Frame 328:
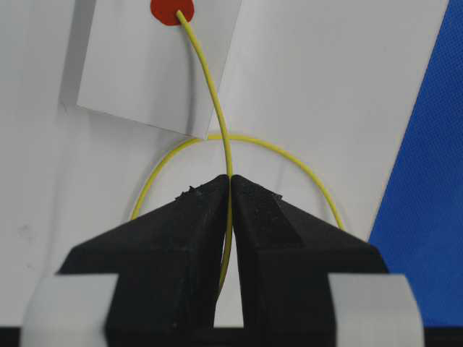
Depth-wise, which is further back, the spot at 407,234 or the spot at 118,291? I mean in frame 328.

spot at 407,234

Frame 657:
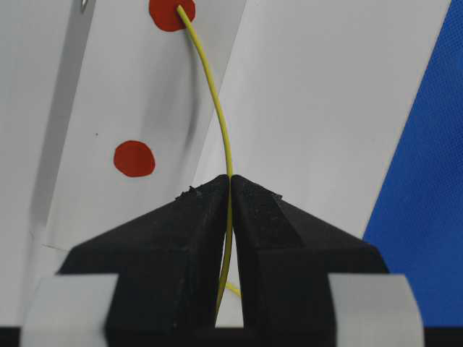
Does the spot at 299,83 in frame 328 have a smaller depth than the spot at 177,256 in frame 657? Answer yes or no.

No.

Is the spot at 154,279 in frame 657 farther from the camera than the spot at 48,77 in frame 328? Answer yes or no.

No.

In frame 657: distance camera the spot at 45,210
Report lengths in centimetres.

20.8

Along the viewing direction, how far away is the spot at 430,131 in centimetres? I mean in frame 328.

22.1

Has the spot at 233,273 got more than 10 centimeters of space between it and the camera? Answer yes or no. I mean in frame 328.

Yes.

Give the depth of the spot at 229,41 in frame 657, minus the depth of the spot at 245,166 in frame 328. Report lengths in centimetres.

-3.4

